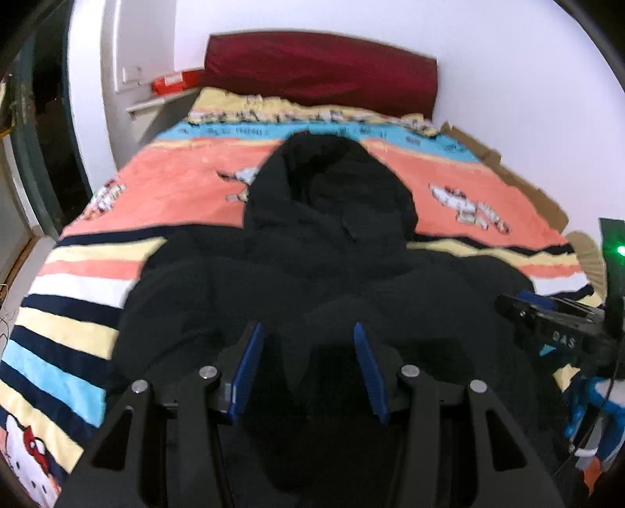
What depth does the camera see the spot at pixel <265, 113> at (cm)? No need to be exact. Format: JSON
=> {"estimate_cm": 101}
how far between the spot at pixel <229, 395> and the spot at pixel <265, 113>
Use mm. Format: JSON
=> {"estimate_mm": 1235}
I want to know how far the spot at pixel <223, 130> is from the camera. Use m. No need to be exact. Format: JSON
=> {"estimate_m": 0.82}
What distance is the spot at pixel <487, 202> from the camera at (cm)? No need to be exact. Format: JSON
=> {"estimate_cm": 60}
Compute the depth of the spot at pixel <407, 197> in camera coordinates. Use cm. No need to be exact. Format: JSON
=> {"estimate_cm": 40}
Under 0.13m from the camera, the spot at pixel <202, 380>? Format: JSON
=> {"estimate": true}
